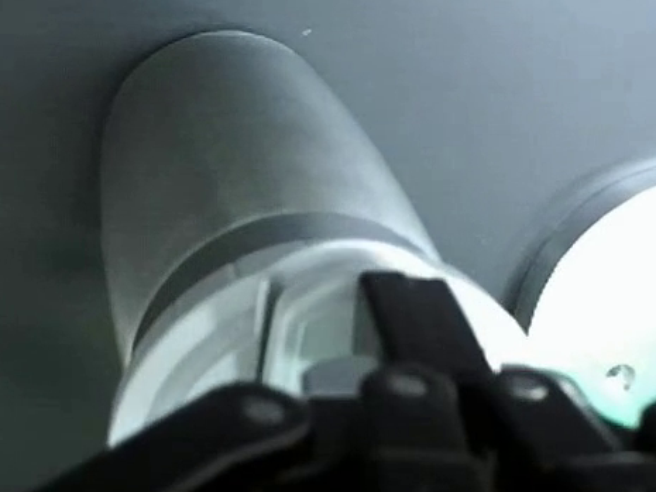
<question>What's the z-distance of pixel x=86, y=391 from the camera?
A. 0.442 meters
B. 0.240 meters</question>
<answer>A</answer>
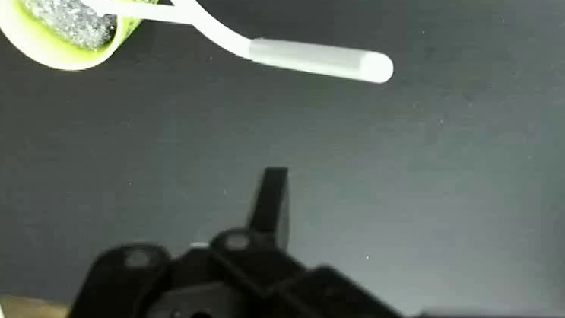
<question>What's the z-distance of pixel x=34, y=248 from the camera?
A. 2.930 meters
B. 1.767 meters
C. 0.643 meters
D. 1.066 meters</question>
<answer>C</answer>
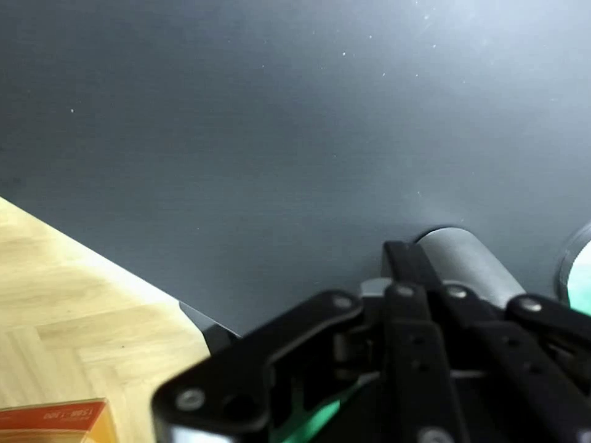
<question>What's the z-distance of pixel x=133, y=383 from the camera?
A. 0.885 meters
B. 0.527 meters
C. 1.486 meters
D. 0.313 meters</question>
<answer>C</answer>
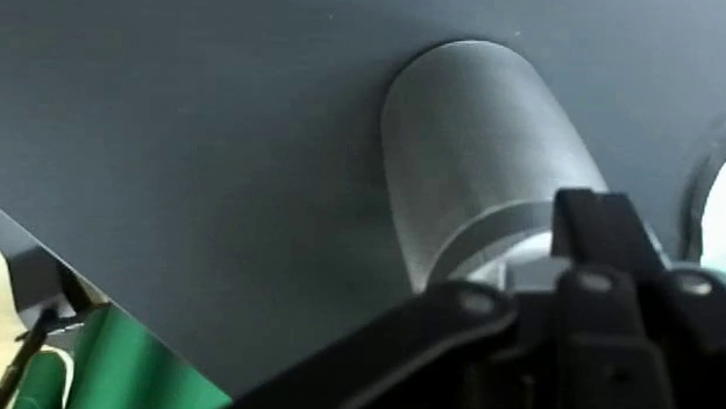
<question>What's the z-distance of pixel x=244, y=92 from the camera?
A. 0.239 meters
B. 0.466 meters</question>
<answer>B</answer>
